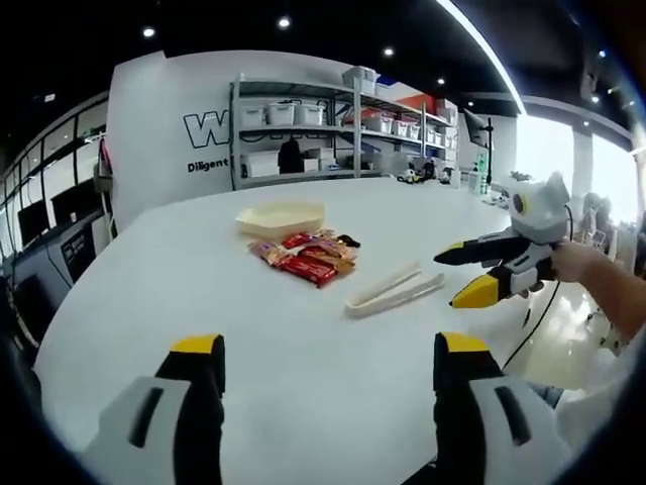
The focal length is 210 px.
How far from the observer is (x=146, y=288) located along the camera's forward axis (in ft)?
0.779

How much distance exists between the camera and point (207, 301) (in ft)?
0.750

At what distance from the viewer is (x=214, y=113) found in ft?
6.488

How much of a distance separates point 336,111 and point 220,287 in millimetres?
3231

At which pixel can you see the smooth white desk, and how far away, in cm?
[151,293], 22.8 cm

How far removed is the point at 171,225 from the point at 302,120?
198.4cm

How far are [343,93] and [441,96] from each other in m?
2.963

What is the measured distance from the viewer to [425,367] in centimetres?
14.6

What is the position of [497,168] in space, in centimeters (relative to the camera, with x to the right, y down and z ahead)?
(395.2, -173.7, 355.6)

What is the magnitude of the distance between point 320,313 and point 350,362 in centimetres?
7.0

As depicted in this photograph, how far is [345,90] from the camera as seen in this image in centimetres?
217.6

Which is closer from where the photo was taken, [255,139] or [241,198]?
[241,198]

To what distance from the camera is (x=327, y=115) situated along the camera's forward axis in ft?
9.006

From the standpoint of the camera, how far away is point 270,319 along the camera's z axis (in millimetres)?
209

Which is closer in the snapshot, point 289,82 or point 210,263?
point 210,263

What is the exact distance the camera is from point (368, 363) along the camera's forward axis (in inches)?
6.22

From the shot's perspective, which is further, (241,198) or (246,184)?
(246,184)

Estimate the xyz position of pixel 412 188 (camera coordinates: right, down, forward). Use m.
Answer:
(0.451, -0.289, 1.042)
